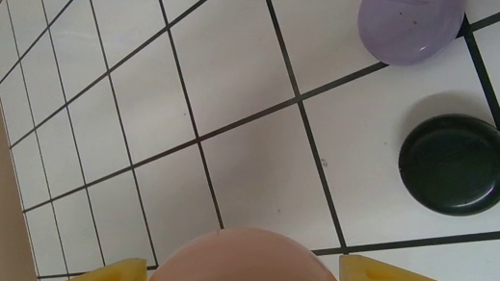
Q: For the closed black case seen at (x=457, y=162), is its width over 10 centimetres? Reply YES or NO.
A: NO
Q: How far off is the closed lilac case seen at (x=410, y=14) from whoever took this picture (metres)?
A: about 0.181 metres
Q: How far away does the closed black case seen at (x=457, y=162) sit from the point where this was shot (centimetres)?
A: about 17.7 centimetres
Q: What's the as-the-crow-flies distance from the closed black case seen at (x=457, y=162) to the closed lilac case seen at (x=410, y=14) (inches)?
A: about 2.9 inches
